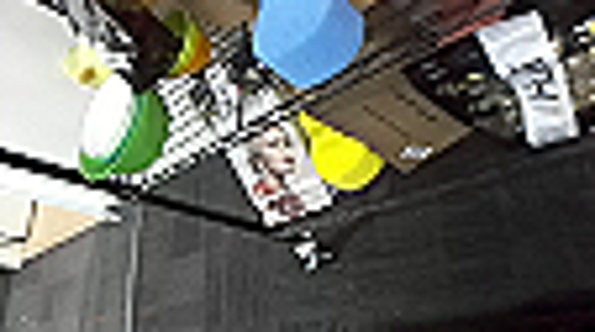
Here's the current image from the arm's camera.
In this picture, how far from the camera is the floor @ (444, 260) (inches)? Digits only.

39.2

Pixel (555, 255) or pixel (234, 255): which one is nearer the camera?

pixel (555, 255)

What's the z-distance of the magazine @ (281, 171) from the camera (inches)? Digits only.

38.0

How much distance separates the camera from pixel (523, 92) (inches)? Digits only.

24.5

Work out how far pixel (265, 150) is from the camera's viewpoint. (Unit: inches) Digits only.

37.8

